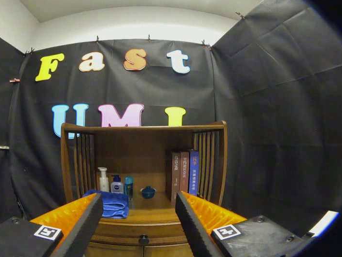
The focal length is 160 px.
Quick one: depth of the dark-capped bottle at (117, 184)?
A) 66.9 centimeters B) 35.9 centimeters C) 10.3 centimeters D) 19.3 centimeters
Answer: A
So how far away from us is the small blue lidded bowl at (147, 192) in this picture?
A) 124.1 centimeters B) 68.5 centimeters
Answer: B
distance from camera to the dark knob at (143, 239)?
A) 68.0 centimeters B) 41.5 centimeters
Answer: B
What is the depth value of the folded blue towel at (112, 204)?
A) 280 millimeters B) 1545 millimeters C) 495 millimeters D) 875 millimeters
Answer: C
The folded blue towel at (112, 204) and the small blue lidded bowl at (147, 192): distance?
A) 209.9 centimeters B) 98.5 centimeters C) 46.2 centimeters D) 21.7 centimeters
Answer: D
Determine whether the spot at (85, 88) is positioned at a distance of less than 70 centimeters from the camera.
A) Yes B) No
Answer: B
